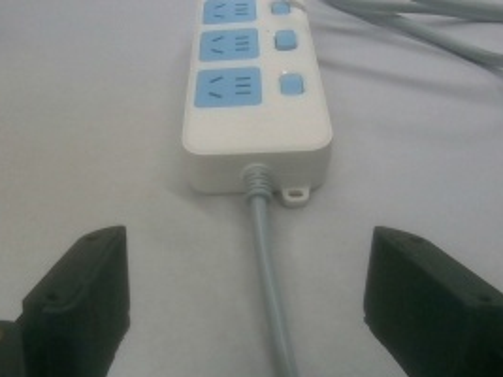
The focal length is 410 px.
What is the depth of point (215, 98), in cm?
21.1
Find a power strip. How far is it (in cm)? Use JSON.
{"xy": [255, 100], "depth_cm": 20.7}
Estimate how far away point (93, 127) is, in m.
0.25
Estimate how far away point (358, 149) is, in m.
0.22
